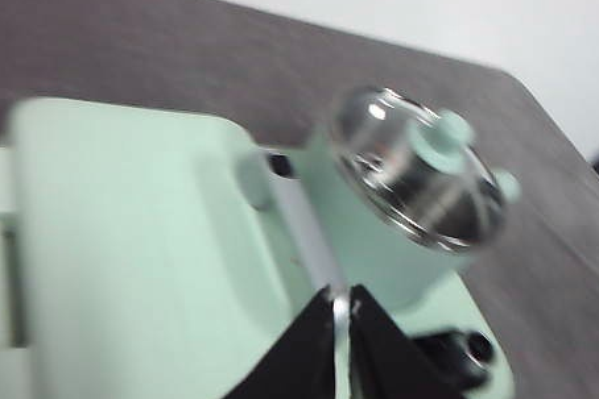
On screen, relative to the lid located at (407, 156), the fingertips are lower.
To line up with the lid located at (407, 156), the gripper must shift right.
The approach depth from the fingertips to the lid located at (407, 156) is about 29.8 centimetres.
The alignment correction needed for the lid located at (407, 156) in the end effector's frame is 4.5 centimetres right and 7.5 centimetres down.
